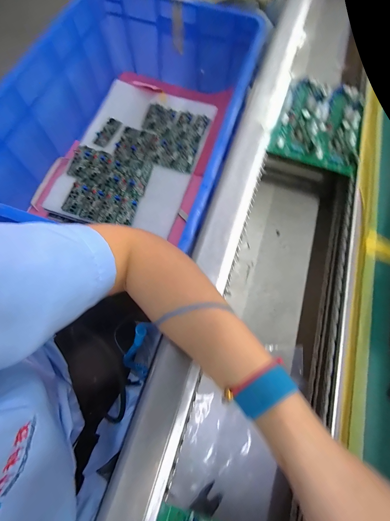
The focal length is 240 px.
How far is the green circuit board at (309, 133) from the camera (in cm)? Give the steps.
Edge pixels: (271, 134), (357, 159)
Real size ≈ 14.5 cm
Size in pixels = √((357 - 271)² + (159 - 134)²) = 90 px
Depth = focal length · real size / size in pixels = 240 · 14.5 / 90 = 38.7 cm
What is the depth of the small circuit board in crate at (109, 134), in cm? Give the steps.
Edge pixels: (117, 120), (97, 145)
Real size ≈ 7.7 cm
Size in pixels = √((117 - 97)² + (145 - 120)²) = 32 px
Depth = focal length · real size / size in pixels = 240 · 7.7 / 32 = 57.8 cm
